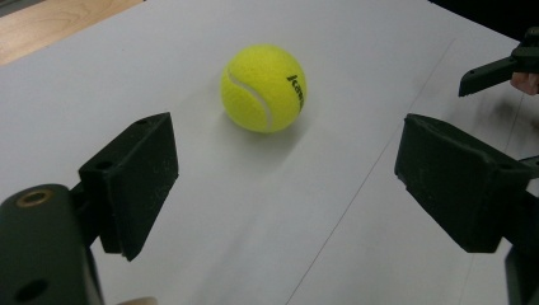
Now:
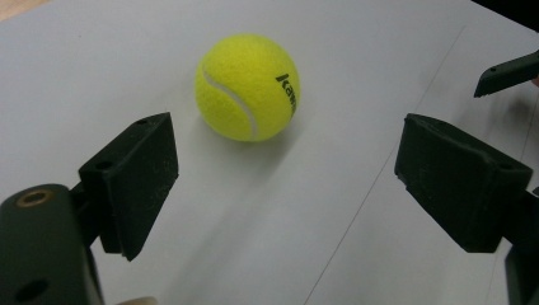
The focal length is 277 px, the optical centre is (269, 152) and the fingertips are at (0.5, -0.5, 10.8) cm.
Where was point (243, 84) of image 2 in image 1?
[260, 82]
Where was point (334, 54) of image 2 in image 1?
[337, 62]
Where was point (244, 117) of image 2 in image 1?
[261, 109]
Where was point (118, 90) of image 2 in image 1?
[154, 92]
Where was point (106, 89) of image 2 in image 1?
[144, 91]
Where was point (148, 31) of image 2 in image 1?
[178, 44]
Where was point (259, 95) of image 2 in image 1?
[274, 91]
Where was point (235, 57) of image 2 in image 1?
[254, 62]
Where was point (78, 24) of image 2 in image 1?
[120, 41]
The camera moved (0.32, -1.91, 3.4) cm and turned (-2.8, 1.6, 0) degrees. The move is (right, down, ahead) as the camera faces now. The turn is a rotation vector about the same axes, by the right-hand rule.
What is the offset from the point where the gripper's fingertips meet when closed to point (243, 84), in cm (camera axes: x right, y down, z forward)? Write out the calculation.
Match in image 1: (260, 82)
Lens distortion: small
With the camera's turn undone = (260, 82) rotated by (2.8, -1.6, 0) degrees = (252, 67)
Parallax in y = 67 - 84 = -17 px
Pixels from centre = 67 - 152 = -85 px
Depth = (focal length · move down - pixels from centre · move ahead) / parallax = (277 · (-1.91) - (-85) · 3.4) / (-17) = (-529.07 - (-289)) / (-17) = -240.07 / (-17) = 14.1 cm
Right of the camera = (x - centre x) · depth / focal length = (243 - 269) · 14.1 / 277 = -1.3 cm
Down from the camera = (y - centre y) · depth / focal length = (84 - 152) · 14.1 / 277 = -3.5 cm
Offset = (right, down, depth) - fingertips = (-1.3, -3.5, 14.1) - (0.5, -0.5, 10.8) = (-1.8, -3.0, 3.3) cm
Between the fingers? no
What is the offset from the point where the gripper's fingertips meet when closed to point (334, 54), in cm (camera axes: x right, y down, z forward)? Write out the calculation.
Match in image 1: (337, 62)
Lens distortion: small
With the camera's turn undone = (337, 62) rotated by (2.8, -1.6, 0) degrees = (330, 47)
Parallax in y = 47 - 54 = -7 px, too small to triangulate
Depth ≈ 25.5 cm
Right of the camera = (x - centre x) · depth / focal length = (334 - 269) · 25.5 / 277 = 6.0 cm
Down from the camera = (y - centre y) · depth / focal length = (54 - 152) · 25.5 / 277 = -9.0 cm
Offset = (right, down, depth) - fingertips = (6.0, -9.0, 25.5) - (0.5, -0.5, 10.8) = (5.5, -8.5, 14.7) cm
Between the fingers? no
